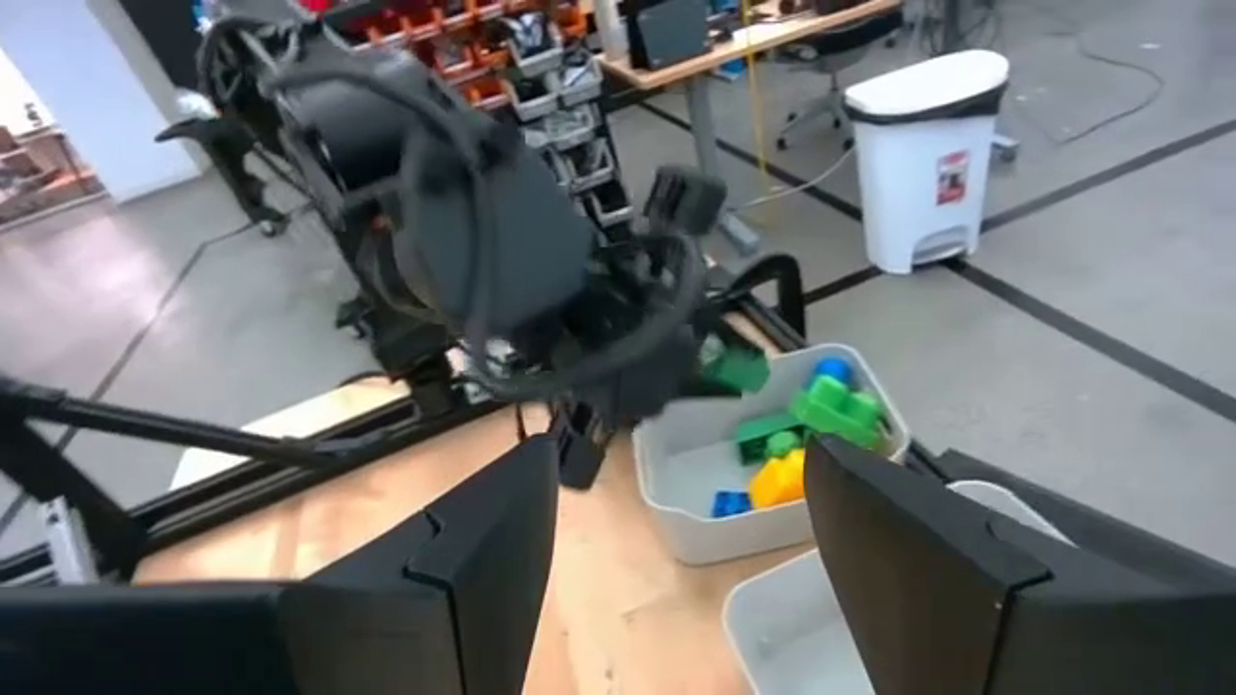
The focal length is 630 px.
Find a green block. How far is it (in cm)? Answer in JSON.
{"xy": [839, 412], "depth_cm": 48.2}
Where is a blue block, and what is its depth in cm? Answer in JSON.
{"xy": [730, 502], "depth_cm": 49.5}
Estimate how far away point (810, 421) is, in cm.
48.7
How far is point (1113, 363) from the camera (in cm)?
161.8
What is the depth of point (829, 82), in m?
3.441
